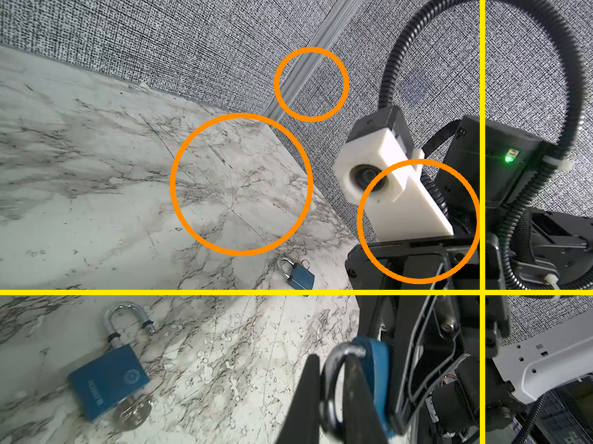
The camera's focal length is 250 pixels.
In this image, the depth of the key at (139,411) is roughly 201 millimeters.
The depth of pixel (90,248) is 263 millimeters.
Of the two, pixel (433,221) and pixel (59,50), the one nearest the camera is pixel (433,221).
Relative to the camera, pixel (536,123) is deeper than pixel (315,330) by 127 millimeters.
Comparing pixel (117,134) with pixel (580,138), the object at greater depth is pixel (580,138).
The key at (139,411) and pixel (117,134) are 324 millimeters apart.
